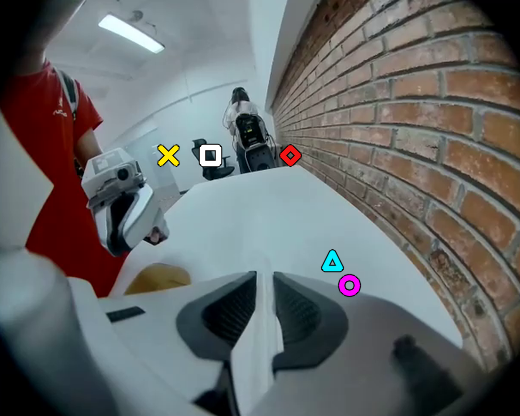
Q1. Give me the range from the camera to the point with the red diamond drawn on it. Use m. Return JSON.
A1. {"value_m": 1.40}

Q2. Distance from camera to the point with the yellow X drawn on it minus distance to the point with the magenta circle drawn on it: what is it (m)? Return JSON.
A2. {"value_m": 2.70}

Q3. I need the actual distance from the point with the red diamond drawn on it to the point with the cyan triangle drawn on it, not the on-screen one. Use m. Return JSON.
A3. {"value_m": 1.42}

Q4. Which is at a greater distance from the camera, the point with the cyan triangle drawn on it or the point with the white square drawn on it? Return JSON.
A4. {"value": "point with the white square drawn on it"}

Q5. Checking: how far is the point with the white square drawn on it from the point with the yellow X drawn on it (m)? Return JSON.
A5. {"value_m": 1.31}

